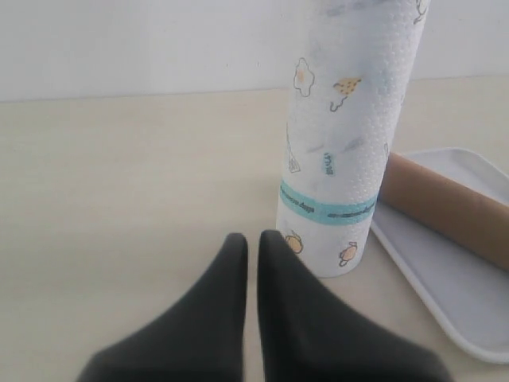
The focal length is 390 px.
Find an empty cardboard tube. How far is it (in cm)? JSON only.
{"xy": [446, 208], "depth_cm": 35.9}
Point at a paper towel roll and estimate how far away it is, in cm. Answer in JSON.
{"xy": [350, 144], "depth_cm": 26.8}
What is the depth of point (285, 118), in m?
0.596
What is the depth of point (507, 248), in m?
0.326
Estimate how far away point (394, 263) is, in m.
0.353
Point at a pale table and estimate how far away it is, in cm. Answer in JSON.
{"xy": [119, 182], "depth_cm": 45.0}
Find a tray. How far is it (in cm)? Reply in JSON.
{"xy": [446, 294], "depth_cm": 32.4}
